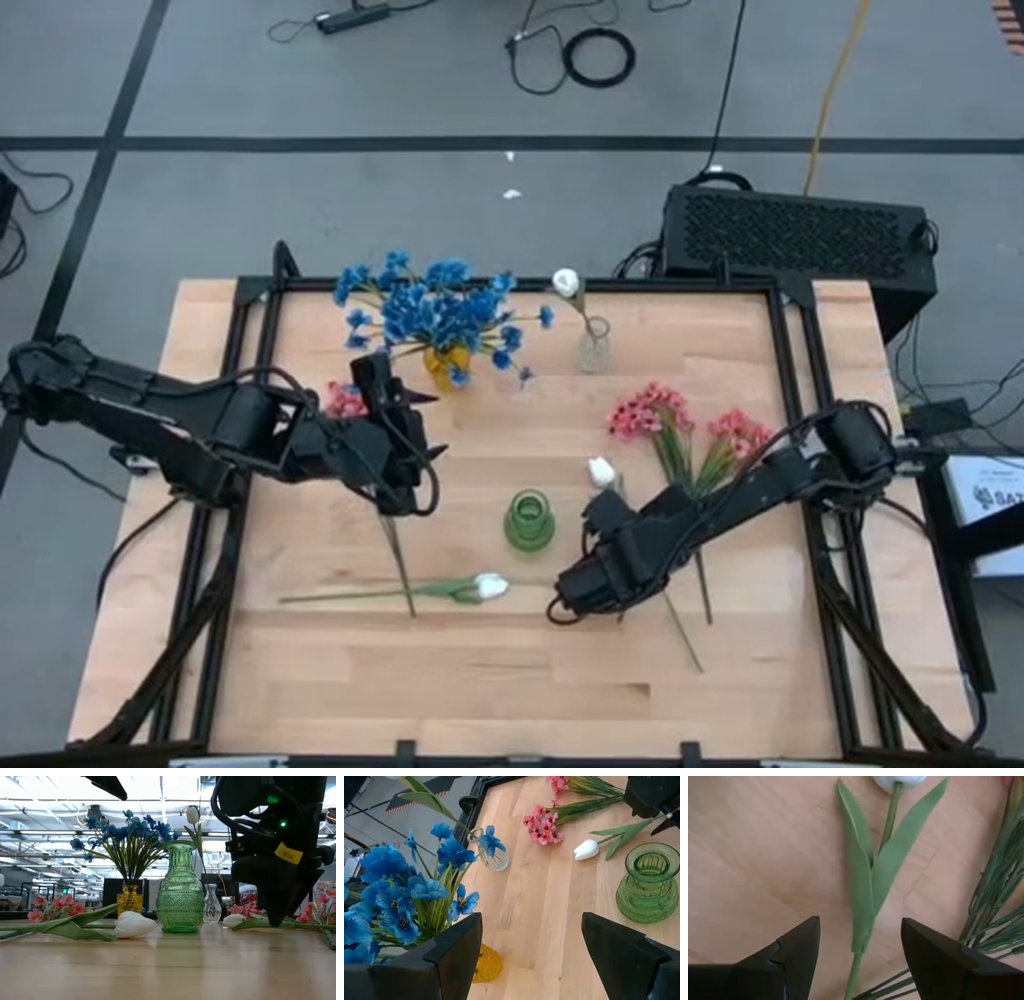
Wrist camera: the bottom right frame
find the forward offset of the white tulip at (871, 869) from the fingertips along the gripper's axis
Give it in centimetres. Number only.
1.0

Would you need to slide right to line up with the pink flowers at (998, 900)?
Yes.

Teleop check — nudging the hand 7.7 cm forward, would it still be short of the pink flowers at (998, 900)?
No.

